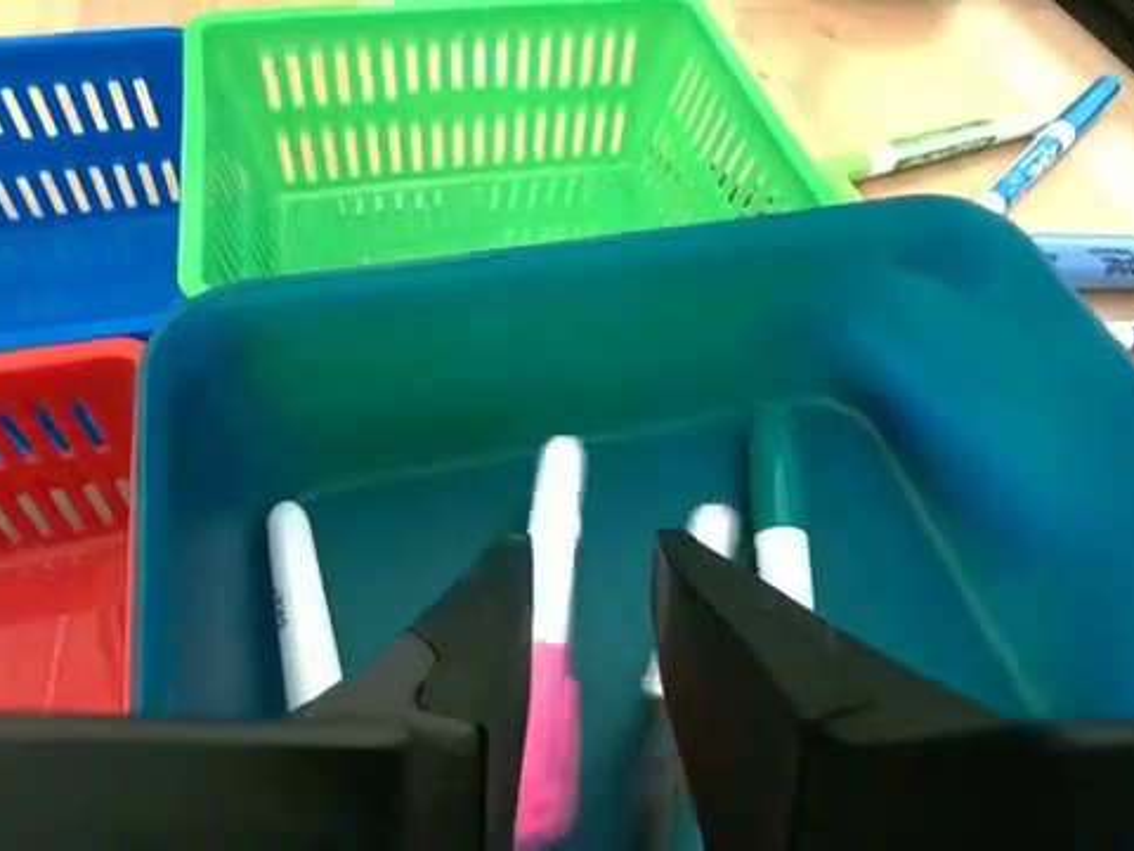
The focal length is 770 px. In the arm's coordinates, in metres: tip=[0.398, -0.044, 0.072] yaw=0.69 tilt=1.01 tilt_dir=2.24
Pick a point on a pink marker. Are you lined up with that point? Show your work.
Pink marker: at (551, 568)
Spot straight below the gripper: (553, 701)
Gap right in the picture ≈ 0.000 m
Gap up in the picture ≈ 0.028 m
Picture right, in the arm's axes = (cos(yaw), sin(yaw)) = (cos(0.69), sin(0.69)) = (0.771, 0.637)
Picture up, in the arm's axes = (-sin(yaw), cos(yaw)) = (-0.637, 0.771)
Move = gap right × picture right + gap up × picture up = 0.000 × (0.771, 0.637) + 0.028 × (-0.637, 0.771) = (-0.018, 0.022) m
Target = tip + move = (0.398, -0.044) + (-0.018, 0.022) = (0.380, -0.022) m
Length of the move = √((-0.018)² + 0.022²) = 0.028 m
Lined up (within 0.02 m)? 0.028 ≥ 0.02, so no
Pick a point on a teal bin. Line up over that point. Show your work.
Teal bin: at (459, 270)
Spot straight below the gripper: (553, 701)
Gap right in the picture ≈ -0.021 m
Gap up in the picture ≈ 0.068 m
Picture right, in the arm's axes = (cos(yaw), sin(yaw)) = (cos(0.69), sin(0.69)) = (0.771, 0.637)
Picture up, in the arm's axes = (-sin(yaw), cos(yaw)) = (-0.637, 0.771)
Move = gap right × picture right + gap up × picture up = -0.021 × (0.771, 0.637) + 0.068 × (-0.637, 0.771) = (-0.060, 0.039) m
Target = tip + move = (0.398, -0.044) + (-0.060, 0.039) = (0.338, -0.005) m
Length of the move = √((-0.060)² + 0.039²) = 0.072 m
Lined up before the move (within 0.02 m)? 0.072 ≥ 0.02, so no
